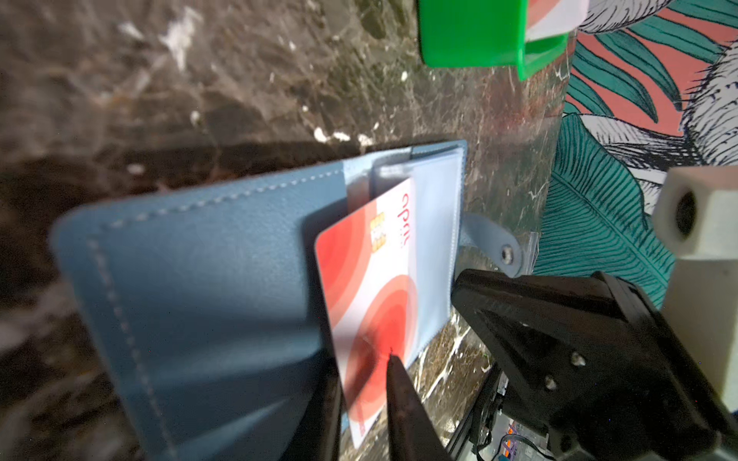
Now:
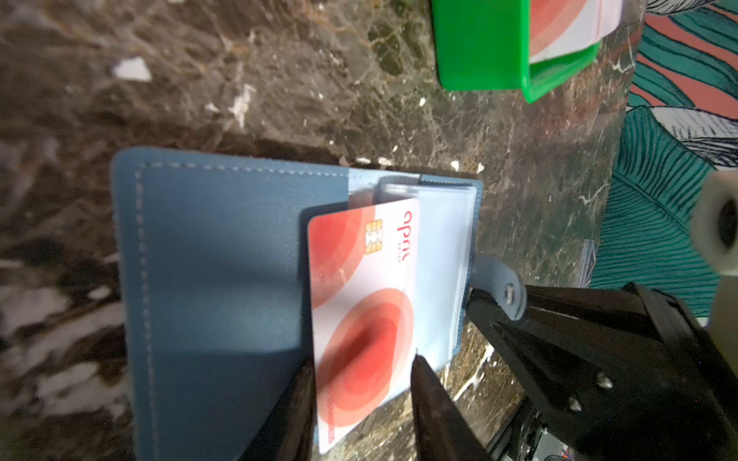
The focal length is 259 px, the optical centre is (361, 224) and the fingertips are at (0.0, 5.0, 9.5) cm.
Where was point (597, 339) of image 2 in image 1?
[572, 321]
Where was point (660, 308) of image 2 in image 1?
[624, 293]
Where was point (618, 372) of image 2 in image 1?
[591, 351]
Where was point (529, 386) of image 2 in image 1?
[510, 369]
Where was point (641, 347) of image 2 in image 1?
[609, 328]
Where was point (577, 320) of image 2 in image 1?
[554, 305]
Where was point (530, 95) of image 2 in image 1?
[523, 73]
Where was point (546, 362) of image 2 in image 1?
[523, 346]
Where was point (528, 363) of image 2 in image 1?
[508, 348]
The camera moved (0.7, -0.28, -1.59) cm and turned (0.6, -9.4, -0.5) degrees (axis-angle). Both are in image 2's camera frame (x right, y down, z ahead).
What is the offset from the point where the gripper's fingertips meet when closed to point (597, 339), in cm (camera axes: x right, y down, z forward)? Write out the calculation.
Same point in image 1: (572, 321)
Lens distortion: small
With the camera's turn undone = (572, 321) rotated by (-0.6, 9.4, 0.5) degrees = (655, 343)
Parallax in x = 655 - 597 = 58 px
Pixels from centre = 655 - 361 = 294 px
Depth = (focal length · move right - pixels from centre · move ahead) / parallax = (259 · 0.7 - 294 · (-1.59)) / 58 = (181.3 - (-467.46)) / 58 = 648.76 / 58 = 11.2 cm
Right of the camera ≈ 10.2 cm
Down from the camera ≈ 4.7 cm
Offset = (right, down, depth) - fingertips = (10.2, 4.7, 11.2) - (0.0, 5.0, 9.5) = (10.2, -0.3, 1.7) cm
Would closing now pinch that exact spot? no
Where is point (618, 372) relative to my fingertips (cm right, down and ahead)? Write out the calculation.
Same point in image 1: (591, 351)
Lens distortion: small
With the camera's turn undone = (591, 351) rotated by (-0.6, 9.4, 0.5) degrees = (681, 381)
Parallax in x = 681 - 618 = 63 px
Pixels from centre = 681 - 361 = 320 px
Depth = (focal length · move right - pixels from centre · move ahead) / parallax = (259 · 0.7 - 320 · (-1.59)) / 63 = (181.3 - (-508.8)) / 63 = 690.1 / 63 = 11.0 cm
Right of the camera ≈ 11.0 cm
Down from the camera ≈ 6.0 cm
Offset = (right, down, depth) - fingertips = (11.0, 6.0, 11.0) - (0.0, 5.0, 9.5) = (11.0, 1.0, 1.5) cm
Would closing now pinch that exact spot? no
